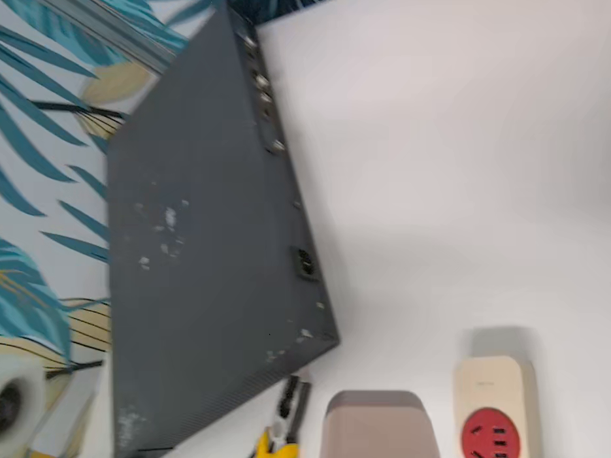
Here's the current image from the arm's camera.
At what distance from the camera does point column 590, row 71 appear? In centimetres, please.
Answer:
29.1
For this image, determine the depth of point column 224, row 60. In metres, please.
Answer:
0.551
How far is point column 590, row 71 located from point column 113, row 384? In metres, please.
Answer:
0.542
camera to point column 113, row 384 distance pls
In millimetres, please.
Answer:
522
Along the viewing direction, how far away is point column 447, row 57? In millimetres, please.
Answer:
383
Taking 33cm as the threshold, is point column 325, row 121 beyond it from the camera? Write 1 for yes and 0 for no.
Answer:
1
